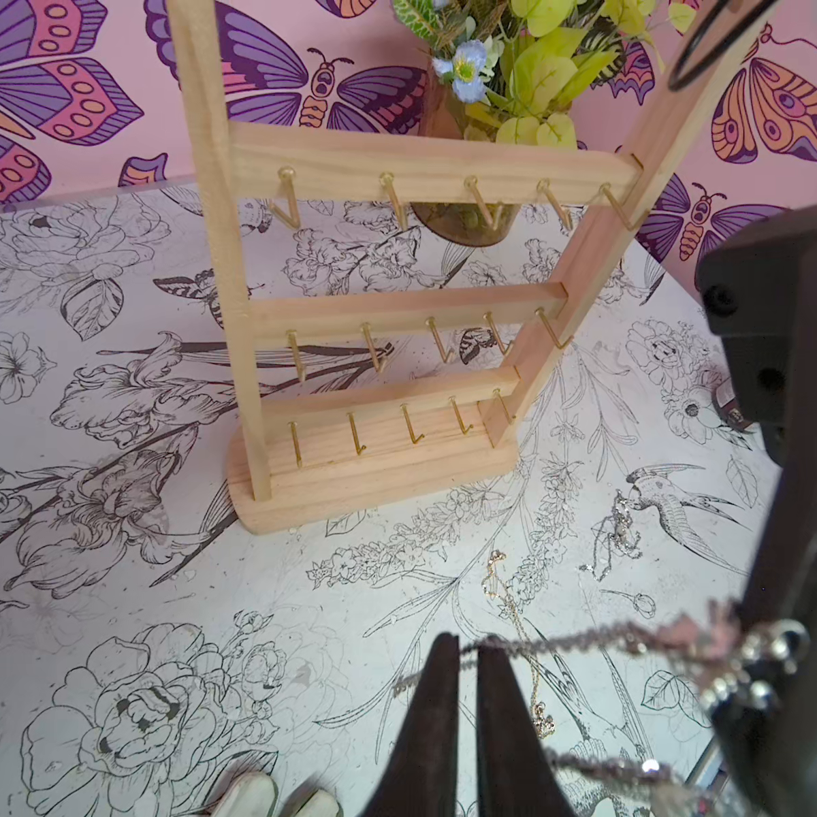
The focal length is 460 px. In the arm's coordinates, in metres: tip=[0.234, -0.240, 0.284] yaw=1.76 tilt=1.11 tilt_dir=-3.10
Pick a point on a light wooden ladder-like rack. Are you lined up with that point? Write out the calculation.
Light wooden ladder-like rack: at (327, 455)
Spot straight below the gripper: (356, 725)
Error right in the picture ~ -0.047 m
Error up in the picture ~ 0.142 m
Picture right, in the arm's axes = (cos(yaw), sin(yaw)) = (cos(1.76), sin(1.76)) = (-0.188, 0.982)
Picture up, in the arm's axes = (-sin(yaw), cos(yaw)) = (-0.982, -0.188)
Move = error right * picture right + error up * picture up = -0.047 * (-0.188, 0.982) + 0.142 * (-0.982, -0.188) = (-0.131, -0.073) m
Target = tip + move = (0.234, -0.240) + (-0.131, -0.073) = (0.103, -0.313) m
Length of the move = sqrt((-0.131)**2 + (-0.073)**2) = 0.150 m
Lined up (within 0.02 m)? 0.150 >= 0.02, so no
